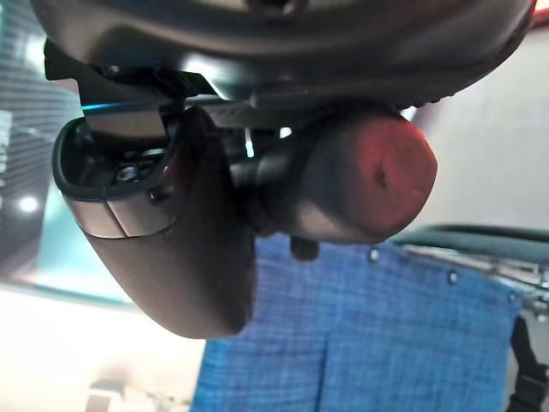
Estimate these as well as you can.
Operator: What depth does the camera see the point at 371,304 at?
Options: 21.7 cm | 11.8 cm
Robot: 21.7 cm
Operator: What depth does the camera see the point at 430,239 at?
Options: 13.5 cm | 36.4 cm | 8.2 cm | 22.2 cm
Robot: 22.2 cm
Operator: i need the depth for the point at 416,202
Options: 6.4 cm | 3.9 cm
Robot: 6.4 cm
